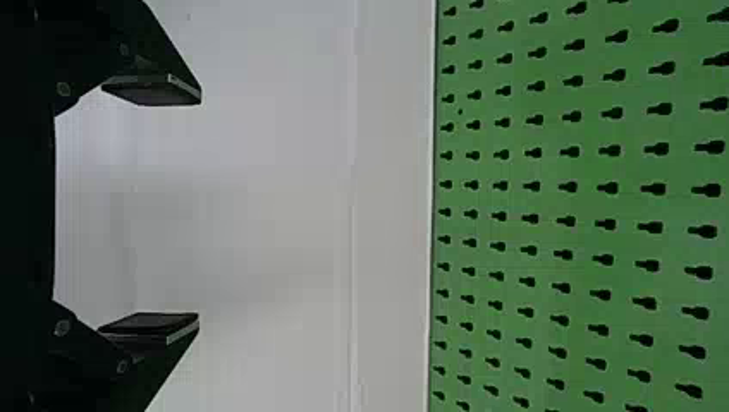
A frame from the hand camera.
**Question:** What is the Euclidean distance between point (600, 347) and point (483, 292)? Give it in centimetres. Round it. Answer in JSON.
**Answer:** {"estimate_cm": 18}

**Question:** Of point (128, 304) and point (483, 292), which sits deeper in the scene? Answer in JSON.
**Answer:** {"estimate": "point (483, 292)"}

**Question:** In this image, which is closer: point (705, 347) or point (600, 347)? Answer in JSON.
**Answer:** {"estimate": "point (705, 347)"}

**Question:** How far off is point (616, 121) from whoever took this picture? Give it in centimetres. Round it. Answer in JSON.
**Answer:** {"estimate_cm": 49}

**Question:** How far back from the lens is point (377, 105)? Give it in centimetres. Round it. Answer in JSON.
**Answer:** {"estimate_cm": 55}

